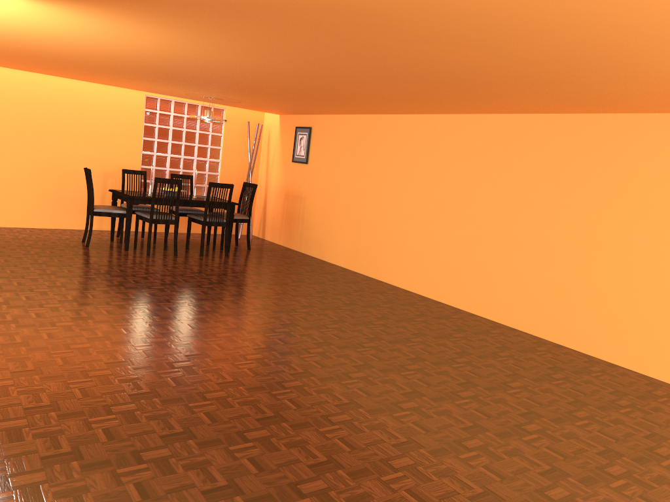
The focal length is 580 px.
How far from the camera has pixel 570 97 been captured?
3586 mm

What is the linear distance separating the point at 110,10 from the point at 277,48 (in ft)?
2.80

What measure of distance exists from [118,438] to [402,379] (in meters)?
1.57

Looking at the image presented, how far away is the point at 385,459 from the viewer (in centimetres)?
230

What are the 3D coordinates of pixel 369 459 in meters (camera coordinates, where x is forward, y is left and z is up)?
(2.28, -0.14, -0.82)

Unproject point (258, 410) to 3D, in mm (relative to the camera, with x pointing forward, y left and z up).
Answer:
(2612, 343, -717)

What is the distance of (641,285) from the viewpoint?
3.88m

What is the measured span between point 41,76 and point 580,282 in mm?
5975

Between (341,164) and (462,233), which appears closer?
(462,233)

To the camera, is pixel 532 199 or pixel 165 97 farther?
pixel 165 97

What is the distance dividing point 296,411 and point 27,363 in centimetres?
134

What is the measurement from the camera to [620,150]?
401 centimetres

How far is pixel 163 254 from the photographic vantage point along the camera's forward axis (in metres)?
6.07

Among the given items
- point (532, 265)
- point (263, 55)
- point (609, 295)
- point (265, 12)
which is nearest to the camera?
point (265, 12)

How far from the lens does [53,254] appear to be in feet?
17.8

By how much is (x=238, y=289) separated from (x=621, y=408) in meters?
2.98

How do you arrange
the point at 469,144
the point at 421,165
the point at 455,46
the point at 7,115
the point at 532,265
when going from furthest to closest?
the point at 7,115, the point at 421,165, the point at 469,144, the point at 532,265, the point at 455,46

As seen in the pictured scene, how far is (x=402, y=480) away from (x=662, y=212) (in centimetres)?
272

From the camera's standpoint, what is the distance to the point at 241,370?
307 cm

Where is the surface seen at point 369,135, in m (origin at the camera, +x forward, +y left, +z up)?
(6.25, -0.37, 1.24)

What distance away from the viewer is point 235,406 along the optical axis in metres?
2.62

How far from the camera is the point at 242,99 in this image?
623cm

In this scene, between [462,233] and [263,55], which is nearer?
[263,55]
